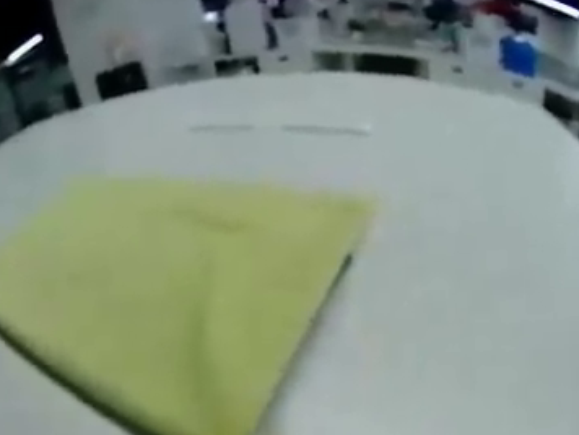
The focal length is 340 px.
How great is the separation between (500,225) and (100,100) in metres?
3.28

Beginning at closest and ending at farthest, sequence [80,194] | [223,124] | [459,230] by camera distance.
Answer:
[459,230] < [80,194] < [223,124]

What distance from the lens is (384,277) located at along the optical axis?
0.671 feet

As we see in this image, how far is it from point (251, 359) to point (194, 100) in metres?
0.79

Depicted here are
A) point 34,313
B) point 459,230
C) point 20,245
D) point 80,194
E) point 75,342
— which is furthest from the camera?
point 80,194

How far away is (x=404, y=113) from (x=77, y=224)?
50.4 cm

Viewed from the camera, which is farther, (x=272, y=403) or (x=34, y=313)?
(x=34, y=313)

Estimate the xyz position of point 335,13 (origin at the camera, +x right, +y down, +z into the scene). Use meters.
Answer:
(0.887, -3.343, 4.861)

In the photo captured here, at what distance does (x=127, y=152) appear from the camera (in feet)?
1.66

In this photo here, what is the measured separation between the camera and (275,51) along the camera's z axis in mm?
2257

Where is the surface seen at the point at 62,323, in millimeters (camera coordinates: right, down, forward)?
(-149, 65, 182)

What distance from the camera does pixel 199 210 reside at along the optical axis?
285mm

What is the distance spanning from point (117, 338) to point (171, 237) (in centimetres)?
10.1

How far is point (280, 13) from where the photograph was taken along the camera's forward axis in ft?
13.74

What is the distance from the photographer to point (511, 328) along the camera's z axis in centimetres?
16.2

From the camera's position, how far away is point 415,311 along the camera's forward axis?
0.18 m

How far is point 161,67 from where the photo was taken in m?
2.60

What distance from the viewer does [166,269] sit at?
22.2cm

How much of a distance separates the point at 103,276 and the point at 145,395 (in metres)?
0.12

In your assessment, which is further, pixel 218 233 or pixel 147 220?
pixel 147 220

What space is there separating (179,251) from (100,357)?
0.10 meters

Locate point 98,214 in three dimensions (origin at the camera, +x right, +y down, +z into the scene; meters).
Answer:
(-0.193, -0.010, 0.313)

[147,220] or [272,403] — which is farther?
[147,220]
